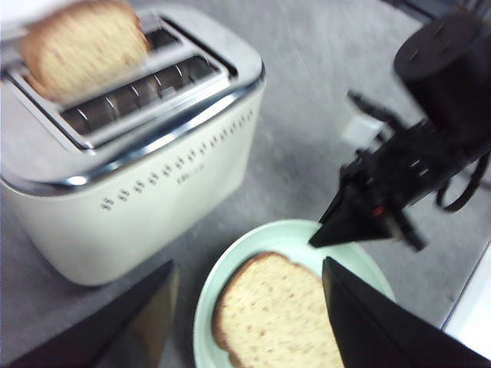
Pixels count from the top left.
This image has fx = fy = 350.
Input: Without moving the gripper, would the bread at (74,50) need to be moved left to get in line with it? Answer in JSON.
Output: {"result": false}
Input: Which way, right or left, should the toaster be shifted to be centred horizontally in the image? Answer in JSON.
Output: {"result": "right"}
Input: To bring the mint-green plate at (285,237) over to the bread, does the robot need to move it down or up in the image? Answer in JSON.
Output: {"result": "up"}
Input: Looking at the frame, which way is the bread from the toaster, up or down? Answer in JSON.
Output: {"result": "up"}
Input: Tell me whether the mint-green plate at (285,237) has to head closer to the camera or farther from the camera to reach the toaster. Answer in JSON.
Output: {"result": "closer"}
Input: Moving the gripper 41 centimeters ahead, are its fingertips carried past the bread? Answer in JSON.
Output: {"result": true}
